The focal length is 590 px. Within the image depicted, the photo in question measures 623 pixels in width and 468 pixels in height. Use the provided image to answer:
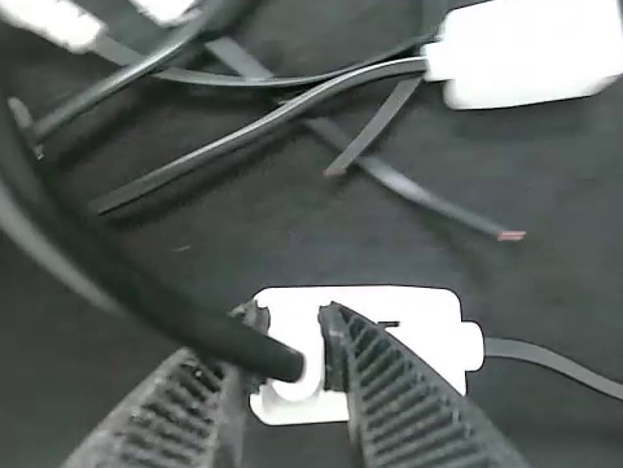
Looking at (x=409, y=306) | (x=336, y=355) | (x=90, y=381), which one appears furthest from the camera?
(x=90, y=381)

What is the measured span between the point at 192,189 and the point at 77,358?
0.197ft

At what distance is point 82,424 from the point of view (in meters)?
0.17

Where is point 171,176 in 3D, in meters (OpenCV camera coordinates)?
(-0.042, -0.017, 0.180)

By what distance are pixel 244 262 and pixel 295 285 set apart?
0.02m

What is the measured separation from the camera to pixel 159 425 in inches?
3.65

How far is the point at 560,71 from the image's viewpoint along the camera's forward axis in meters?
0.18

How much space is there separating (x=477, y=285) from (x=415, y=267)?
0.069ft

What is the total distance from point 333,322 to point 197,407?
1.52 inches

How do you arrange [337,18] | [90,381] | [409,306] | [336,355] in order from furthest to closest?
[337,18]
[90,381]
[409,306]
[336,355]

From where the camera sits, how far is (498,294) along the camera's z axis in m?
0.19

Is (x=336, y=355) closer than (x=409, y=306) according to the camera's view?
Yes

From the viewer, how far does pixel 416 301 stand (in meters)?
0.15

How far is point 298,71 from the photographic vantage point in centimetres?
19.4

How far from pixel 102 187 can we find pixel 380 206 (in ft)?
0.28

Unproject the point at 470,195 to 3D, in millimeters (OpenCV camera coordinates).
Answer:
(52, -13, 191)

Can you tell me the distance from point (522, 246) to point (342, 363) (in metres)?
0.10

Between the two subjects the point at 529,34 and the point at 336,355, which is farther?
the point at 529,34

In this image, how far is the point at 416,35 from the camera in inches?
7.82

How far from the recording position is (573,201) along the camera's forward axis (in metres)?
0.19

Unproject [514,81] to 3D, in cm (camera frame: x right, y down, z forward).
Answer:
(6.2, -4.7, 17.9)

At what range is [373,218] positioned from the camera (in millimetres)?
188

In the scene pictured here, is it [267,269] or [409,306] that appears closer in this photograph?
[409,306]
